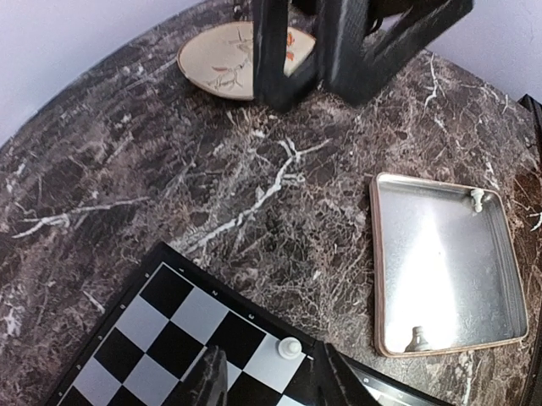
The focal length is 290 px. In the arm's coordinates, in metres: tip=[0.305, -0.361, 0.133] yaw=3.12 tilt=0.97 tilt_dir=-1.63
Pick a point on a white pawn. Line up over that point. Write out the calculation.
White pawn: at (290, 347)
Spot straight below the gripper: (262, 361)
Error right in the image ≈ 0.020 m
Error up in the image ≈ 0.010 m
Image right, in the arm's axes = (cos(yaw), sin(yaw)) = (cos(3.12), sin(3.12)) = (-1.000, 0.022)
Image up, in the arm's axes = (-sin(yaw), cos(yaw)) = (-0.022, -1.000)
Move = error right × image right + error up × image up = 0.020 × (-1.000, 0.022) + 0.010 × (-0.022, -1.000) = (-0.020, -0.010) m
Target = tip + move = (0.305, -0.361) + (-0.020, -0.010) = (0.285, -0.371) m
Length of the move = √((-0.020)² + (-0.010)²) = 0.022 m
Already lined up (within 0.02 m)? 0.022 ≥ 0.02, so no
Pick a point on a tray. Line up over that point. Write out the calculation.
Tray: at (449, 293)
Spot straight below the gripper: (262, 361)
Error right in the image ≈ 0.169 m
Error up in the image ≈ 0.043 m
Image right, in the arm's axes = (cos(yaw), sin(yaw)) = (cos(3.12), sin(3.12)) = (-1.000, 0.022)
Image up, in the arm's axes = (-sin(yaw), cos(yaw)) = (-0.022, -1.000)
Move = error right × image right + error up × image up = 0.169 × (-1.000, 0.022) + 0.043 × (-0.022, -1.000) = (-0.170, -0.039) m
Target = tip + move = (0.305, -0.361) + (-0.170, -0.039) = (0.135, -0.400) m
Length of the move = √((-0.170)² + (-0.039)²) = 0.174 m
Already lined up (within 0.02 m)? 0.174 ≥ 0.02, so no
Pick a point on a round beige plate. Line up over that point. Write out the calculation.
Round beige plate: at (215, 59)
Spot straight below the gripper: (262, 361)
Error right in the image ≈ -0.064 m
Error up in the image ≈ 0.355 m
Image right, in the arm's axes = (cos(yaw), sin(yaw)) = (cos(3.12), sin(3.12)) = (-1.000, 0.022)
Image up, in the arm's axes = (-sin(yaw), cos(yaw)) = (-0.022, -1.000)
Move = error right × image right + error up × image up = -0.064 × (-1.000, 0.022) + 0.355 × (-0.022, -1.000) = (0.056, -0.356) m
Target = tip + move = (0.305, -0.361) + (0.056, -0.356) = (0.361, -0.717) m
Length of the move = √(0.056² + (-0.356)²) = 0.360 m
Already lined up (within 0.02 m)? 0.360 ≥ 0.02, so no
